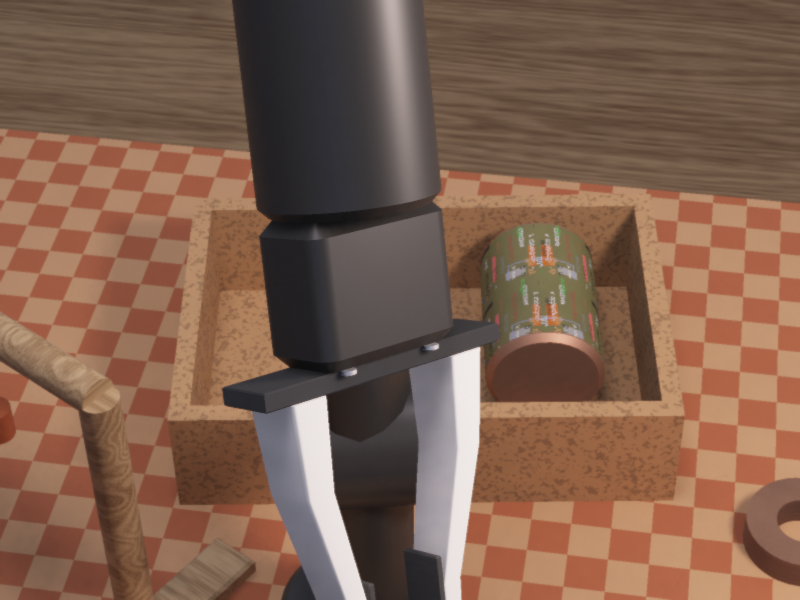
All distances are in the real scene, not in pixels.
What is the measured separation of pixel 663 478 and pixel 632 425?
5.2cm

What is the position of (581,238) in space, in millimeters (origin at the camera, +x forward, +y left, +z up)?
(1211, -118, 40)

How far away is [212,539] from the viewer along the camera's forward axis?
1112 mm

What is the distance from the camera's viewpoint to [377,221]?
553 millimetres

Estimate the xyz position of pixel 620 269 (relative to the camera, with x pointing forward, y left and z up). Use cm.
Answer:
(125.4, -14.9, 2.1)

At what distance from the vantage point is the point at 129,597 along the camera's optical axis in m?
1.01

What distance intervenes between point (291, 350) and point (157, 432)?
2.092 ft

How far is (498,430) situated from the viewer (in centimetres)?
108.7

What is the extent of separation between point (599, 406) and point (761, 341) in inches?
7.58

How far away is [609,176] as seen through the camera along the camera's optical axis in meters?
2.53

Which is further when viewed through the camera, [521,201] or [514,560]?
[521,201]

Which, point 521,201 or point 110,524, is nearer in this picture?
point 110,524

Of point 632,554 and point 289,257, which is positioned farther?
point 632,554

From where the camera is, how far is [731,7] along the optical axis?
2.82 m

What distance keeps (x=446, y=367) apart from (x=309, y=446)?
0.06 metres

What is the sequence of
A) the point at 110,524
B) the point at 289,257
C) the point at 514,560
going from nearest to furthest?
the point at 289,257 < the point at 110,524 < the point at 514,560

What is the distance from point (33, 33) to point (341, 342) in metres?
2.35

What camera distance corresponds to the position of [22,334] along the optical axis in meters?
0.93

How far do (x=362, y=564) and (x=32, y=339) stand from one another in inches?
8.08

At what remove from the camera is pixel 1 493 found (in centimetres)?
114.1

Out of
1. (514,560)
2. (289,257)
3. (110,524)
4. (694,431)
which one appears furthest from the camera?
(694,431)

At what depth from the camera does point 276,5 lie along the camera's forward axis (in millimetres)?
527

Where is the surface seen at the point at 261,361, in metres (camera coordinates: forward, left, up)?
(1.217, 0.091, -0.040)
